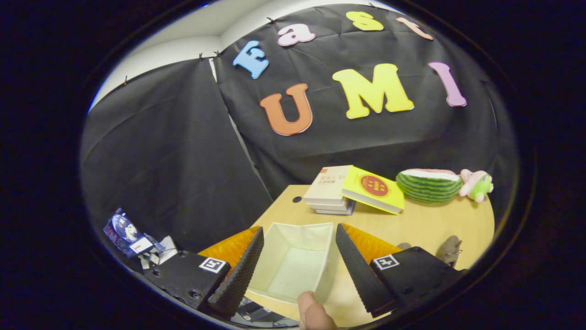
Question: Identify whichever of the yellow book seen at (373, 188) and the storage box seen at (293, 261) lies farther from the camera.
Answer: the yellow book

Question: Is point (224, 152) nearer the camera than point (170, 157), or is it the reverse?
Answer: point (170, 157)

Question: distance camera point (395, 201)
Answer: 47.4cm

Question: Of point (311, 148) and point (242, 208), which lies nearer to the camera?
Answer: point (311, 148)

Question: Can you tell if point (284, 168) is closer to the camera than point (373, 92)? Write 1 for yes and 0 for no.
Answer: 0

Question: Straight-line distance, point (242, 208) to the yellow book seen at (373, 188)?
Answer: 87.7cm

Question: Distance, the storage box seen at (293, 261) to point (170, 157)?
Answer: 95.2cm

